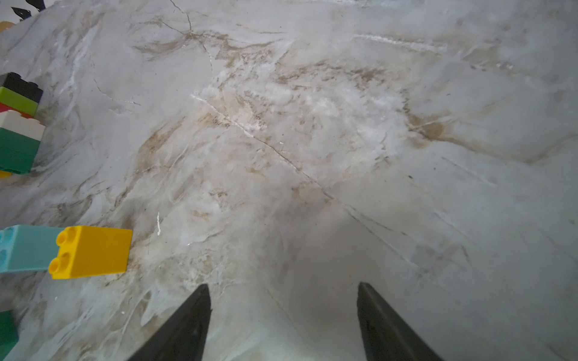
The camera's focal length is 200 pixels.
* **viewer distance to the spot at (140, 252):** 16.6 cm.
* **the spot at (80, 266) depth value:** 13.4 cm.
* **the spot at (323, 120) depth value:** 15.7 cm.
